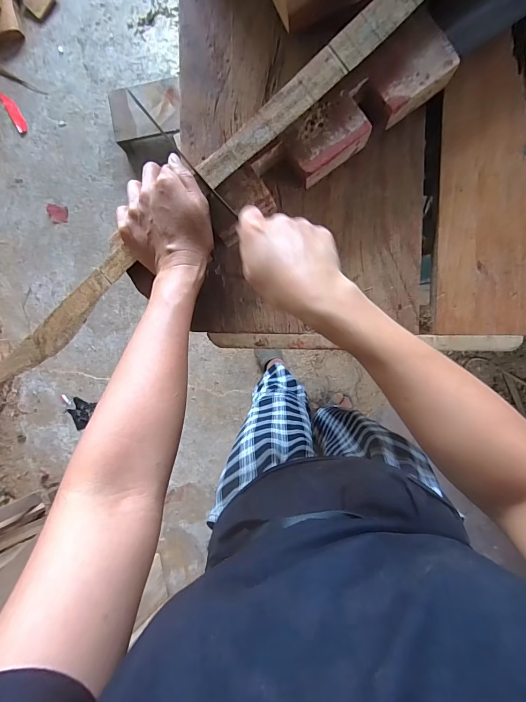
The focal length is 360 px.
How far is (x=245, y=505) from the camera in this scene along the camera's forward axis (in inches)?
16.01

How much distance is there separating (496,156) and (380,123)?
133mm

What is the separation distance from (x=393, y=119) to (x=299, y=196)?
123 millimetres

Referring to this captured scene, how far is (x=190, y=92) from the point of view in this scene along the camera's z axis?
0.419 metres

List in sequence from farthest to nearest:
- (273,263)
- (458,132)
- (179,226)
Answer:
(458,132)
(179,226)
(273,263)

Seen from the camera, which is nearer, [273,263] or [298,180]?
[273,263]

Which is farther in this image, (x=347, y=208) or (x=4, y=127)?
(x=4, y=127)

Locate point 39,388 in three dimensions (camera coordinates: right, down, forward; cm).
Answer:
(-83.5, 14.1, 132.7)

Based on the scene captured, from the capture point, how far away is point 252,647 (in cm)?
16.8

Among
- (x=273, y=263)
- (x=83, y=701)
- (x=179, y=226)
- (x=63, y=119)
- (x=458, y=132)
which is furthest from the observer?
(x=63, y=119)

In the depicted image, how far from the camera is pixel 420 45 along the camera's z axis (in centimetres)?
35.1

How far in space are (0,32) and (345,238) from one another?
164.6cm

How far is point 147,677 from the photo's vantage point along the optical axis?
5.94 inches

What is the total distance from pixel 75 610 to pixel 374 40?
19.61 inches

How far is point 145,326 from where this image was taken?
1.032 ft

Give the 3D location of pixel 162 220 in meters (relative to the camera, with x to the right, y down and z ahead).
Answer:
(-0.099, -0.128, 0.349)

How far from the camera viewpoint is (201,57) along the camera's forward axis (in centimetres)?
41.5

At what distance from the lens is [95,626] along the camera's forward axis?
17.2 centimetres

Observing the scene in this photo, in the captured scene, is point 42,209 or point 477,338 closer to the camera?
point 477,338

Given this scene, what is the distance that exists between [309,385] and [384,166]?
0.921 metres

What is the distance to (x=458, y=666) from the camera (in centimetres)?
14.2

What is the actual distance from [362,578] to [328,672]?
49 mm

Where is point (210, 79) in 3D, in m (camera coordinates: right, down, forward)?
(-0.061, -0.318, 0.416)
